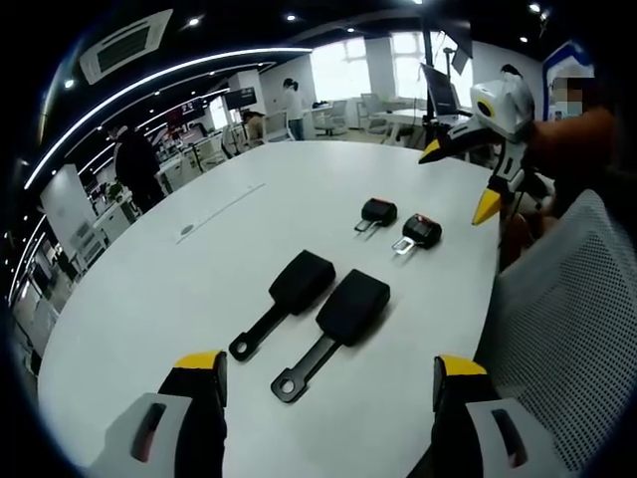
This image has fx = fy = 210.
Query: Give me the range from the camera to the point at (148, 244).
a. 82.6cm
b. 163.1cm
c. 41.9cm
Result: c
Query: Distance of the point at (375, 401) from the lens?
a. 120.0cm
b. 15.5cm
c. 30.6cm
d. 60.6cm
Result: b
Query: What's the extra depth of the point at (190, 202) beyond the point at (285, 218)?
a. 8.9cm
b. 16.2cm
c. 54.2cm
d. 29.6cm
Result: b
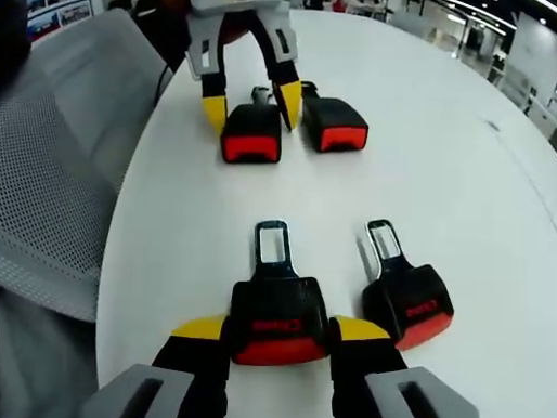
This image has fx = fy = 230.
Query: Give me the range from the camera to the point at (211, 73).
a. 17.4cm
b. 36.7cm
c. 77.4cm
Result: a
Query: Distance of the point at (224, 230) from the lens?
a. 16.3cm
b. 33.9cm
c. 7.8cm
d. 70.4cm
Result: a
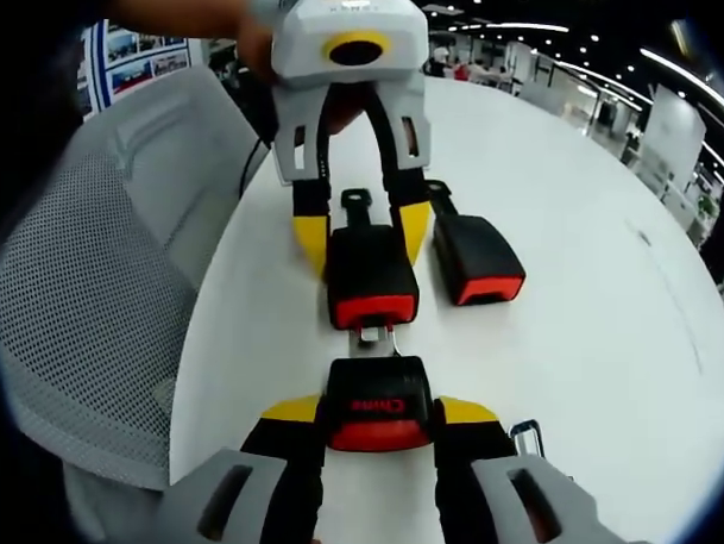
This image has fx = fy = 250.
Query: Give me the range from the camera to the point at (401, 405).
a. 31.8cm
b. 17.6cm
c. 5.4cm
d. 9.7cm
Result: d
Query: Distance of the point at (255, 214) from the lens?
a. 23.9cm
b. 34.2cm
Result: a
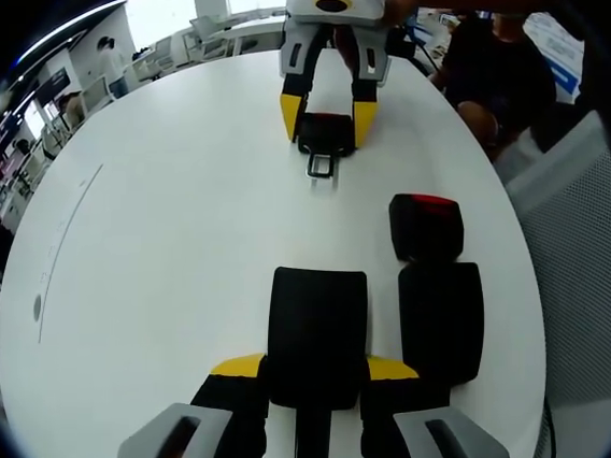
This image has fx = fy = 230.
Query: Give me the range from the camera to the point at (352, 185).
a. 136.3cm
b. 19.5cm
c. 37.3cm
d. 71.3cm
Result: b
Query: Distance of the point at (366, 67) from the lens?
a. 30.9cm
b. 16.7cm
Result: b
